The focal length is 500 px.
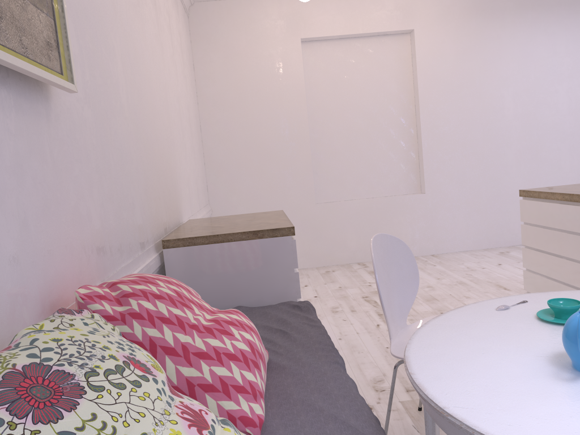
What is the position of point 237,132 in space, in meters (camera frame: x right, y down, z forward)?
(-0.56, -0.91, 5.38)

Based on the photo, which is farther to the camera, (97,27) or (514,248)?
(514,248)

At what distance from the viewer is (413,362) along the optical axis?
4.09ft

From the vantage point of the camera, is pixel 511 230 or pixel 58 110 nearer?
pixel 58 110

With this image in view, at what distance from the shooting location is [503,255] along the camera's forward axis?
207 inches

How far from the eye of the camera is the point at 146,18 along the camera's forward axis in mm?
2903

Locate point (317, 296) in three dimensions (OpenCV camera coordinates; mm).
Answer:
(238, 686, 4358)

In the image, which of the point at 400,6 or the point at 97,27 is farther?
the point at 400,6

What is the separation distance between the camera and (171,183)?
10.4 ft

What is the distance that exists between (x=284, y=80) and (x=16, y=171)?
4487 mm

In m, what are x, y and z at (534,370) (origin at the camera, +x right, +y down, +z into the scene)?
(0.55, 0.35, 1.14)

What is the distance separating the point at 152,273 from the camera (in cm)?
232

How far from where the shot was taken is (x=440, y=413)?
1008 mm

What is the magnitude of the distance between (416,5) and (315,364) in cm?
481

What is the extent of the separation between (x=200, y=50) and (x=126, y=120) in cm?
339

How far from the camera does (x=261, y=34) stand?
531 centimetres

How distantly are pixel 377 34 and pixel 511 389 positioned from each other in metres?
5.04

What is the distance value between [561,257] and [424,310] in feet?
3.44

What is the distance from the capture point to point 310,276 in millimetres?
5179

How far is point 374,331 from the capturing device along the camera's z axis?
132 inches

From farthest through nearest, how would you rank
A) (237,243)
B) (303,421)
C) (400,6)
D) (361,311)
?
(400,6)
(361,311)
(237,243)
(303,421)

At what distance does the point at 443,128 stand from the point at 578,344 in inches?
187

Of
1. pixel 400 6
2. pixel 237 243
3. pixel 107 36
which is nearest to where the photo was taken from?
pixel 107 36
